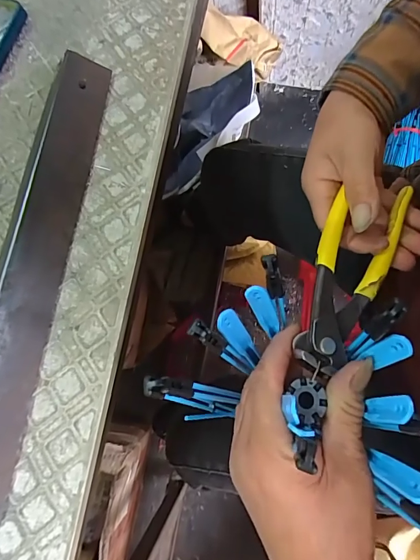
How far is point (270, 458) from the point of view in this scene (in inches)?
7.56

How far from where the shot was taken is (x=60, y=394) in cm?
27.5

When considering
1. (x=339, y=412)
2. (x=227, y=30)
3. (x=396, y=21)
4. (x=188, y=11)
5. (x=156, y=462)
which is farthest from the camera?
(x=156, y=462)

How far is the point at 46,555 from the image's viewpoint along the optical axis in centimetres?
26.6

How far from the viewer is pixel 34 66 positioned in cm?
30.9

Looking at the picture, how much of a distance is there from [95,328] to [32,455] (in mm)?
83

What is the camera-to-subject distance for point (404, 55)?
23.5cm

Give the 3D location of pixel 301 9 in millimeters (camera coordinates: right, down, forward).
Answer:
(216, -642, 767)

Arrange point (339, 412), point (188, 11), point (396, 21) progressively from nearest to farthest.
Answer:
point (339, 412) < point (396, 21) < point (188, 11)

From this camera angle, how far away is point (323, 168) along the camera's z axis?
0.247 meters

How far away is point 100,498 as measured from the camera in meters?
0.857

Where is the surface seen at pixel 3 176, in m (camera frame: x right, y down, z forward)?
(-0.156, -0.083, 0.300)

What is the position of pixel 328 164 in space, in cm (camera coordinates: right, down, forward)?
(8.4, -8.3, 24.5)

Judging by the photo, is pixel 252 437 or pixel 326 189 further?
pixel 326 189

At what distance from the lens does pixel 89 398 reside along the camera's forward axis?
27.2 centimetres

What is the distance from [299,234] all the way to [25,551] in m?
0.357

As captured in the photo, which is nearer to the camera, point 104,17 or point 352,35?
point 104,17

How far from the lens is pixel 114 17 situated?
30.3cm

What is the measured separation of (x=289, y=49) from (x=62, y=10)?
787 millimetres

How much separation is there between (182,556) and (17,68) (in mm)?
1040

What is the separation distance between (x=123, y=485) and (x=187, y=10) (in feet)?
2.686

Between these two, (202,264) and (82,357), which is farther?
(202,264)

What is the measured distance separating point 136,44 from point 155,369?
0.843 meters
